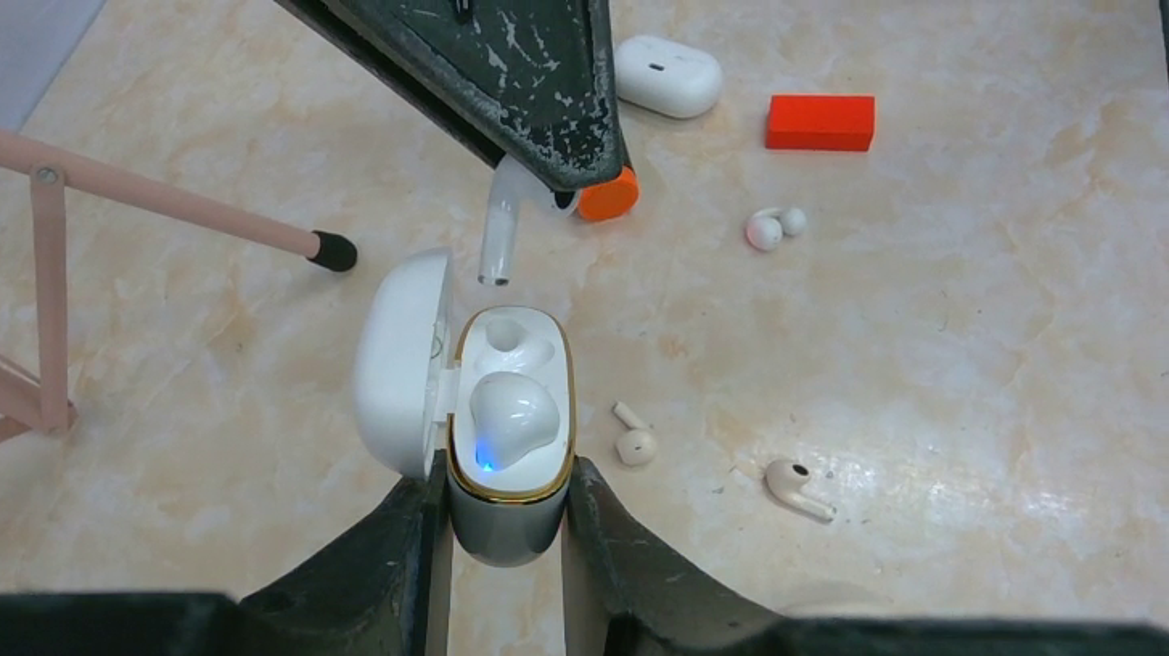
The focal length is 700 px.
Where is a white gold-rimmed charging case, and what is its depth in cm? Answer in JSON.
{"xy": [415, 377], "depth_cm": 11.4}
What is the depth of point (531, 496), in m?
0.116
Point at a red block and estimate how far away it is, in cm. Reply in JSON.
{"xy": [817, 121], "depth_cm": 35.1}
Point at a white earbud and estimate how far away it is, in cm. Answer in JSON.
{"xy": [637, 446], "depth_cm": 30.2}
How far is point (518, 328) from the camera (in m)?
0.133
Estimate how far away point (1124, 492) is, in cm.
26.5
